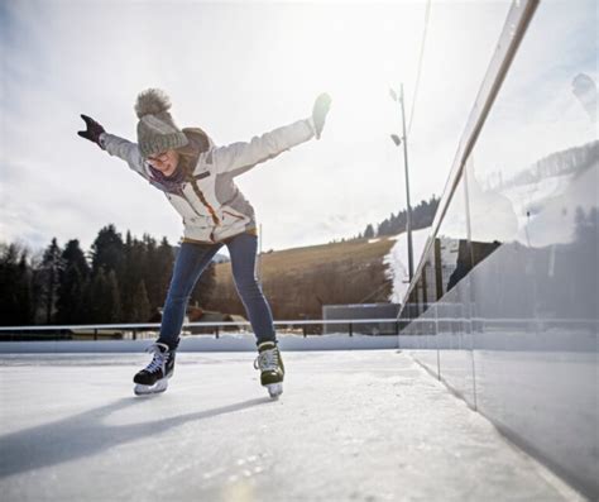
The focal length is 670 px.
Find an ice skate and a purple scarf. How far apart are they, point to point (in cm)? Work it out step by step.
Ice skate: at (271, 368), depth ≈ 305.9 cm
Purple scarf: at (168, 180), depth ≈ 322.5 cm
Difference in the image plane ≈ 100.9 cm
Depth difference = 322.5 − 305.9 = 16.6 cm
Straight-line distance = √(difference in the image plane² + depth difference²) = √(100.9² + 16.6²) = 102.3 cm
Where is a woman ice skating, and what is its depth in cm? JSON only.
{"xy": [204, 218], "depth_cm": 333.9}
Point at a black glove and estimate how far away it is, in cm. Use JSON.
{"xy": [321, 111], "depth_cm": 312.3}
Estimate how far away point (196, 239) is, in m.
3.409
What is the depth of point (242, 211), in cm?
336.4
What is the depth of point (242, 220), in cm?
336.0
